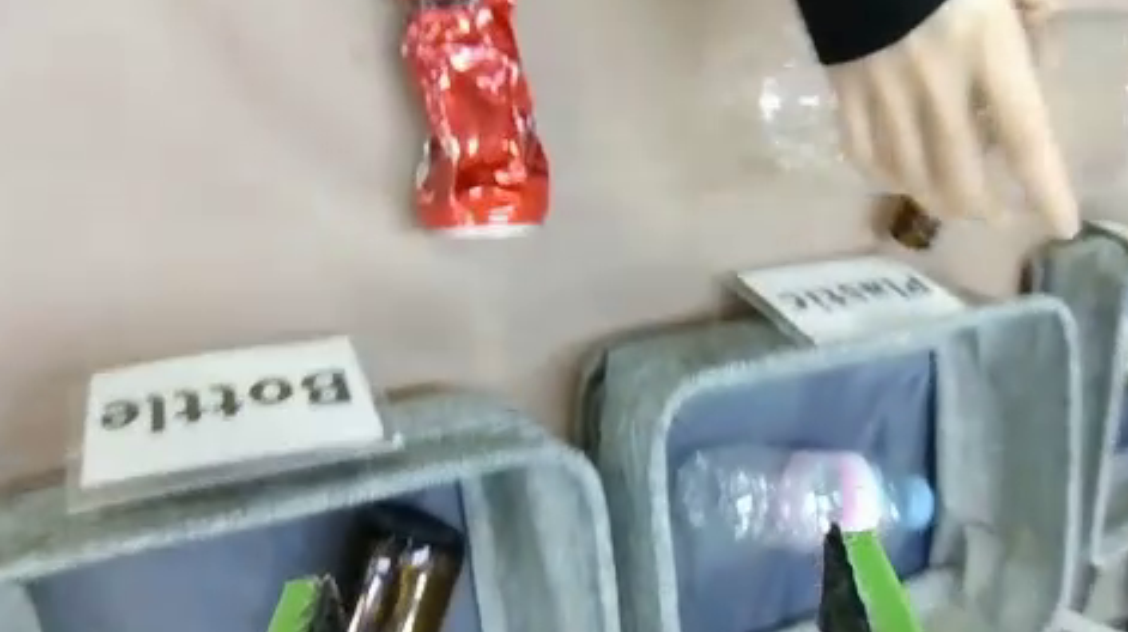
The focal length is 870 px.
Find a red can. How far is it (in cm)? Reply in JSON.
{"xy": [484, 178], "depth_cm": 33.7}
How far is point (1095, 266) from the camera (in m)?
0.509
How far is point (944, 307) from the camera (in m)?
0.427
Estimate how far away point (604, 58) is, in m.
0.396
